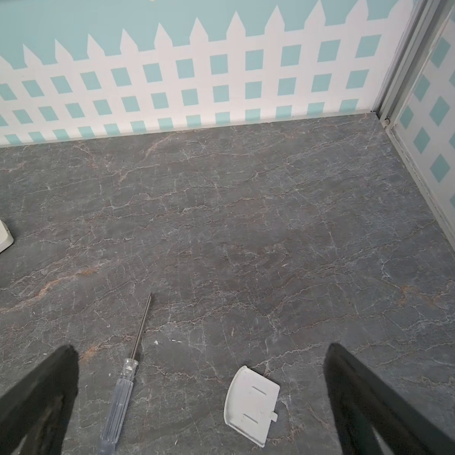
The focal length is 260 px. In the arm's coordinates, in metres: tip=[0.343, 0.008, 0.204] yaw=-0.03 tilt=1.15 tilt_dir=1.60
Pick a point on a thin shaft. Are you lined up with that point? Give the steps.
Thin shaft: pixel (145, 311)
Where the gripper would land, going straight down: (225, 407)
Offset right in the picture ≈ -0.089 m
Offset up in the picture ≈ 0.089 m
Picture right, in the arm's axes = (cos(yaw), sin(yaw)) = (cos(-0.03), sin(-0.03)) = (1.000, -0.030)
Picture up, in the arm's axes = (-sin(yaw), cos(yaw)) = (0.030, 1.000)
Move = offset right × picture right + offset up × picture up = -0.089 × (1.000, -0.030) + 0.089 × (0.030, 1.000) = (-0.086, 0.092) m
Target = tip + move = (0.343, 0.008) + (-0.086, 0.092) = (0.257, 0.100) m
Distance to move = √((-0.086)² + 0.092²) = 0.126 m
Lined up (within 0.02 m)? 0.126 ≥ 0.02, so no
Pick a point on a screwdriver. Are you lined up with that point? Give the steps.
Screwdriver: pixel (124, 383)
Where the gripper would land, going straight down: (225, 407)
Offset right in the picture ≈ -0.104 m
Offset up in the picture ≈ 0.022 m
Picture right, in the arm's axes = (cos(yaw), sin(yaw)) = (cos(-0.03), sin(-0.03)) = (1.000, -0.030)
Picture up, in the arm's axes = (-sin(yaw), cos(yaw)) = (0.030, 1.000)
Move = offset right × picture right + offset up × picture up = -0.104 × (1.000, -0.030) + 0.022 × (0.030, 1.000) = (-0.103, 0.025) m
Target = tip + move = (0.343, 0.008) + (-0.103, 0.025) = (0.240, 0.033) m
Distance to move = √((-0.103)² + 0.025²) = 0.106 m
Lined up (within 0.02 m)? 0.106 ≥ 0.02, so no
